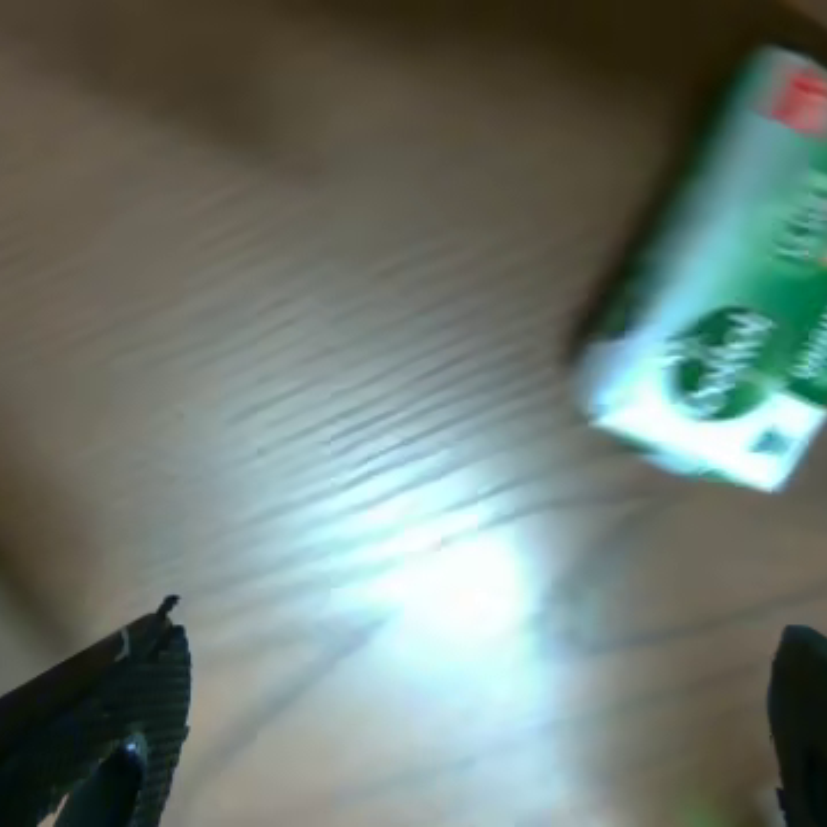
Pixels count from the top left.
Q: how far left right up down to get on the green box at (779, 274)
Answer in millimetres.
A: 67mm right; 31mm up
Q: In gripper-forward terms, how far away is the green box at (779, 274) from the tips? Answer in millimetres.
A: 88mm
